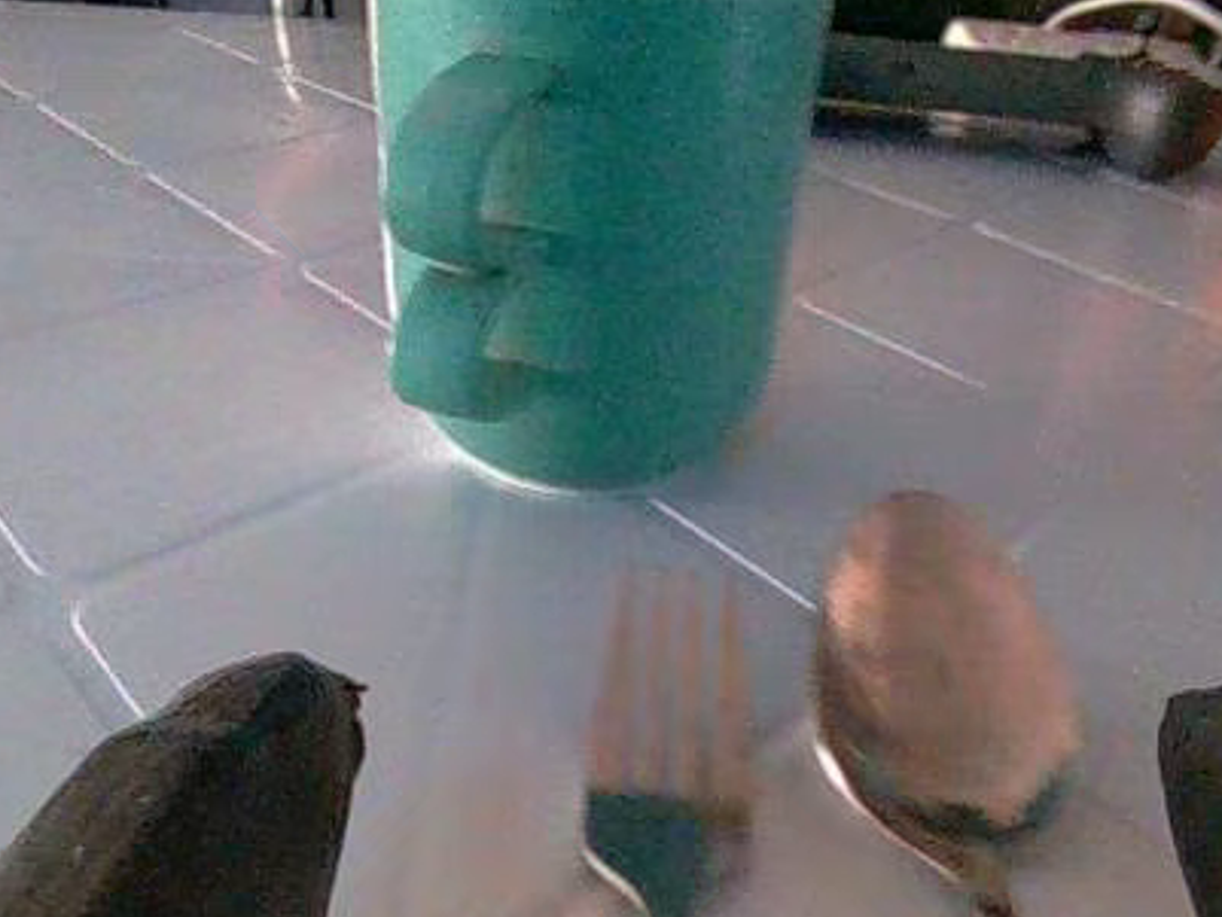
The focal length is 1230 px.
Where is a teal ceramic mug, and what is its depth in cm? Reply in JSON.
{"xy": [592, 193], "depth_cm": 19.8}
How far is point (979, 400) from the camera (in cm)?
29.8
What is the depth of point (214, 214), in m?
0.36
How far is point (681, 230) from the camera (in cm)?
20.6
